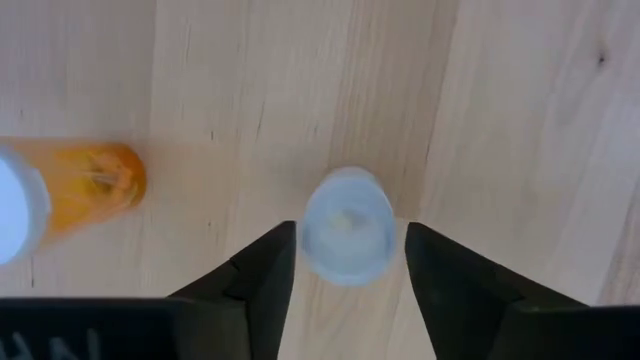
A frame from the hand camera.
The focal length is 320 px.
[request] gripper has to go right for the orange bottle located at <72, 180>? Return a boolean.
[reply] false
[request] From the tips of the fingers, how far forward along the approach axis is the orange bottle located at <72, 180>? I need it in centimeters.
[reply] 2.1cm
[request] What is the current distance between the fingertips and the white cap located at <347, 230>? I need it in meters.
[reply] 0.008m
